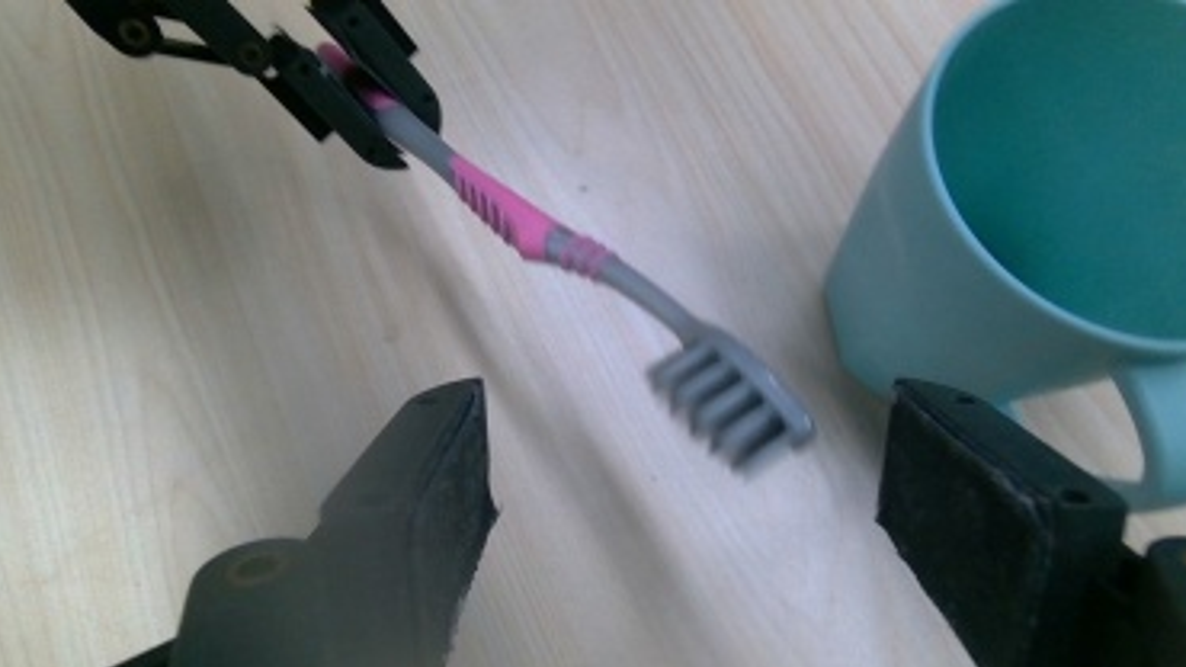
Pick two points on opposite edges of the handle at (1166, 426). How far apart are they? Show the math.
Physical size: about 2.9 cm
Edge pixels: (1159, 364), (1176, 504)
Size in the image = sqrt((1176 - 1159)^2 + (504 - 364)^2) = 141 px
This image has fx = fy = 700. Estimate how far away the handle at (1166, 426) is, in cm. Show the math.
Depth = focal length * physical size / size in the image = 700 * 2.9 / 141 = 14.4 cm
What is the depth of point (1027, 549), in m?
0.07
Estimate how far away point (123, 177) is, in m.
0.25
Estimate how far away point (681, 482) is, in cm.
22.5
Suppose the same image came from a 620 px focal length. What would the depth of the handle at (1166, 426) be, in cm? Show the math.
Depth = focal length * physical size / size in the image = 620 * 2.9 / 141 = 12.8 cm
